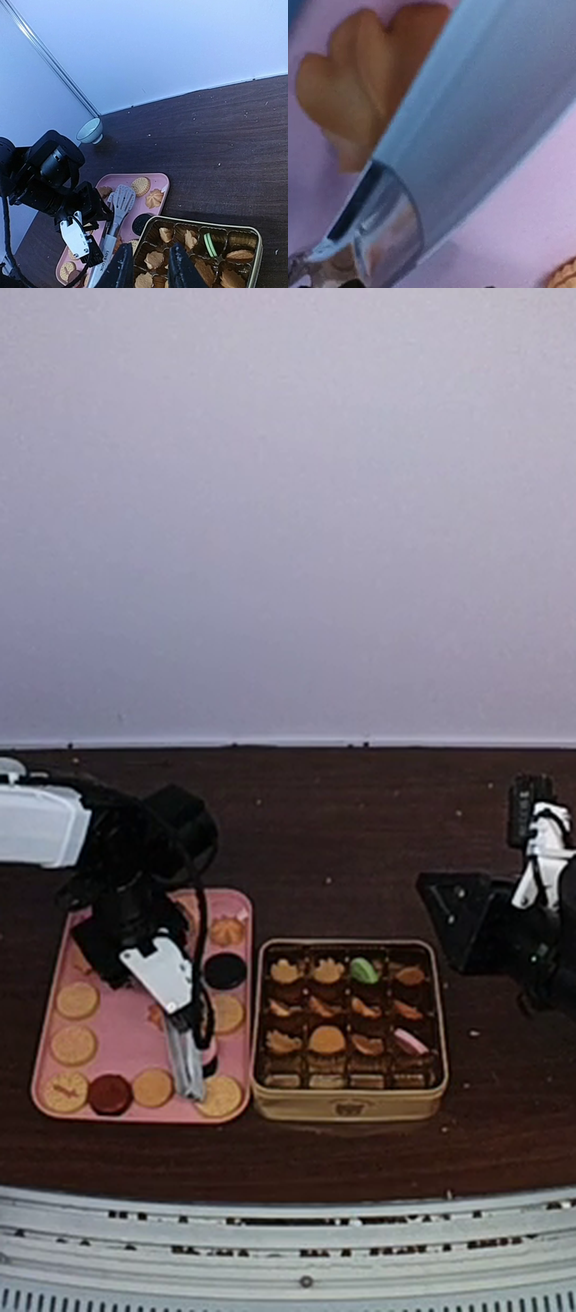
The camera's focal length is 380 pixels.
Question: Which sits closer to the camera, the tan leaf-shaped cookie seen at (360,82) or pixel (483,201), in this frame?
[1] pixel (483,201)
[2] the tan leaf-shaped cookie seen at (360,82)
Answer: [2] the tan leaf-shaped cookie seen at (360,82)

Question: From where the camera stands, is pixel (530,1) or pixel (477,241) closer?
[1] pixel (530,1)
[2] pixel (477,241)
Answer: [1] pixel (530,1)

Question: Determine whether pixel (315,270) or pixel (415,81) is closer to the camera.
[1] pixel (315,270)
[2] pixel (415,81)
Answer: [2] pixel (415,81)

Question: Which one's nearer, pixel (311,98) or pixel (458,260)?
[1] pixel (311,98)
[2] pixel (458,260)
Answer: [1] pixel (311,98)

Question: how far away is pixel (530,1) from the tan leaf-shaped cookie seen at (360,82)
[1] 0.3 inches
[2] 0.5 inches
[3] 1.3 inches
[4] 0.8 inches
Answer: [3] 1.3 inches

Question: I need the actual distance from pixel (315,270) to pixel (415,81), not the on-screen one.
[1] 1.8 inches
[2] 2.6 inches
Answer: [2] 2.6 inches

